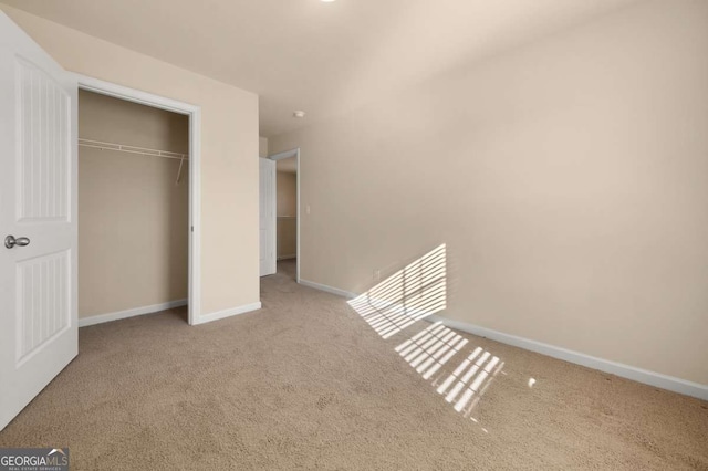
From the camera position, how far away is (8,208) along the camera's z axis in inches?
61.3

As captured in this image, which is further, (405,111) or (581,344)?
(405,111)

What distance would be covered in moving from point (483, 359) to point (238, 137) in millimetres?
3163

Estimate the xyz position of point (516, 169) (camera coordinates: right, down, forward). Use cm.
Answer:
(136, -55, 257)

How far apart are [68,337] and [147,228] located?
154 centimetres

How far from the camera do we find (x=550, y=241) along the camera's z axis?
242 cm

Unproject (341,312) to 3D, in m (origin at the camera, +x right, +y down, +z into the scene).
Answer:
(-0.14, 0.87, 3.48)

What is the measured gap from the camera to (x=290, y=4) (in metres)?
2.03

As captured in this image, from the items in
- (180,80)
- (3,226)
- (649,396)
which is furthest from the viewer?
(180,80)

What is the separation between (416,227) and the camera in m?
3.31

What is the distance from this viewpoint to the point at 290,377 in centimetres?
206

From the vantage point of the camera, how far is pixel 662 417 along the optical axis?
66.7 inches

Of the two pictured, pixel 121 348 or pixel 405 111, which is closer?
pixel 121 348

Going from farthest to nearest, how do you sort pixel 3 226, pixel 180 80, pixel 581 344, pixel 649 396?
pixel 180 80
pixel 581 344
pixel 649 396
pixel 3 226

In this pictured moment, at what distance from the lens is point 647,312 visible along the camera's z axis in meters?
2.04

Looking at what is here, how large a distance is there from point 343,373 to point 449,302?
4.59 ft

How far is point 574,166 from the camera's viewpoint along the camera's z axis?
2281 mm

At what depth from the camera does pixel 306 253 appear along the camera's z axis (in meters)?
4.67

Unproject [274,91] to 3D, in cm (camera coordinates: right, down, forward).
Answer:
(-87, -160, 339)

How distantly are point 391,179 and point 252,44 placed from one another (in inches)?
73.5

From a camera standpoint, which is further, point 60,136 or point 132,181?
point 132,181

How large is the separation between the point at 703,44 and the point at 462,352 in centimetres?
251

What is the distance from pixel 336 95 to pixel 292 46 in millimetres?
1031
